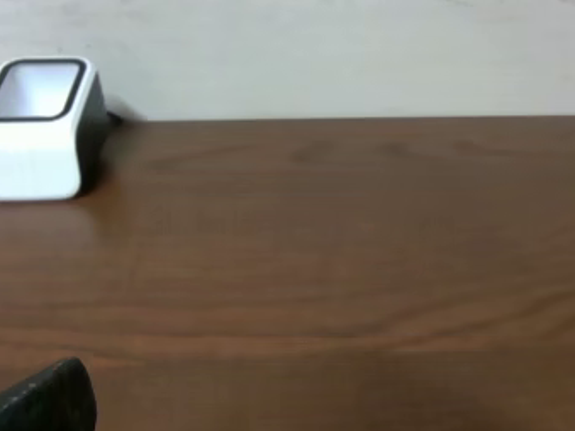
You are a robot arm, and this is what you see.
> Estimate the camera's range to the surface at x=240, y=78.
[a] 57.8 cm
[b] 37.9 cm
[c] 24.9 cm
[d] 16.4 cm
a
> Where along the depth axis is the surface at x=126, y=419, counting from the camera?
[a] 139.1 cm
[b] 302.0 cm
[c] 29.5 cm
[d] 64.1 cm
c
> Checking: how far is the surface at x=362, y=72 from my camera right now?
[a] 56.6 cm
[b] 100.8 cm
a
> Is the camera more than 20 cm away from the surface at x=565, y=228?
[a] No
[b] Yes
b
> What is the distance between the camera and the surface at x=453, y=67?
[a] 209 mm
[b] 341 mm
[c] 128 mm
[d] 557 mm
d
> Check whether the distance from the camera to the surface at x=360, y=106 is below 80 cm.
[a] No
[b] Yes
b
